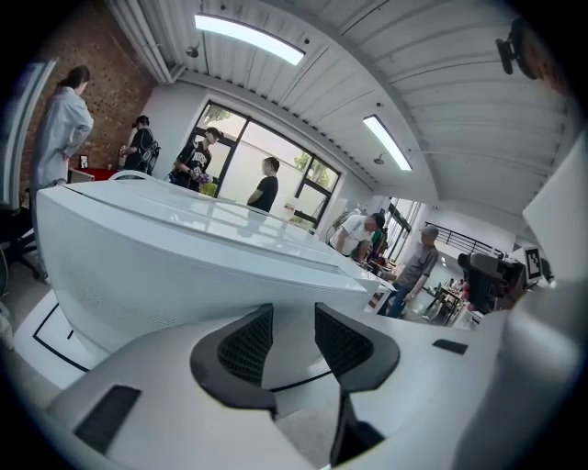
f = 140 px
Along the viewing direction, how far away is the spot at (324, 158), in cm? 321.4 cm
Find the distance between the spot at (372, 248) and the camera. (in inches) 167.7 in
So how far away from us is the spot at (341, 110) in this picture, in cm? 173.4 cm
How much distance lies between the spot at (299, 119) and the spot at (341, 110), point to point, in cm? 101.6 cm
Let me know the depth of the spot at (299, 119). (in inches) 95.0 in
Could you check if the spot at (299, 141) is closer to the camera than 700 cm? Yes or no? Yes
